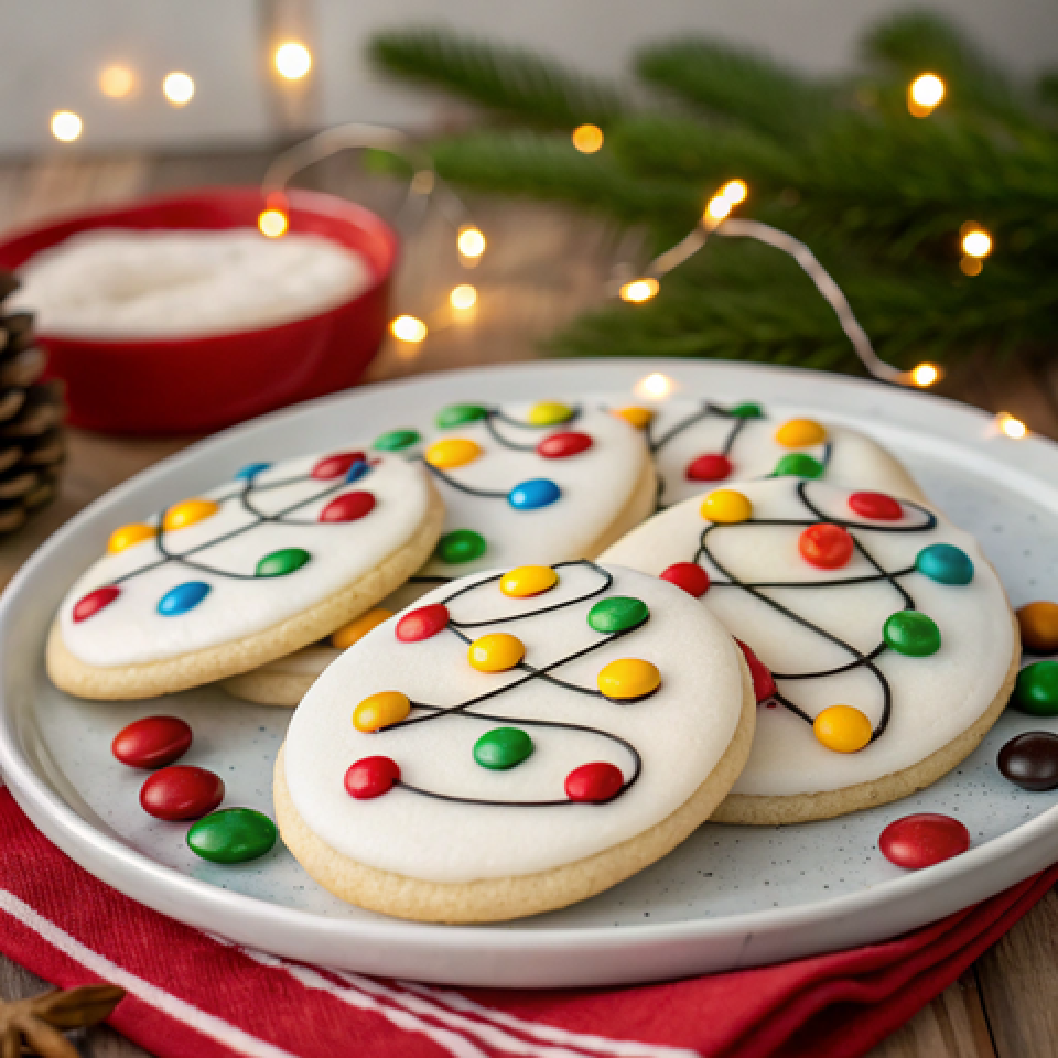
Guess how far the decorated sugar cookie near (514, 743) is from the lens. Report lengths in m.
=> About 0.268 m.
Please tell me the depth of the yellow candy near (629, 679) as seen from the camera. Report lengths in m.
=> 0.274 m, roughly.
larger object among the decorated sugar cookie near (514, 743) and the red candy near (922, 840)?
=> The decorated sugar cookie, in real size.
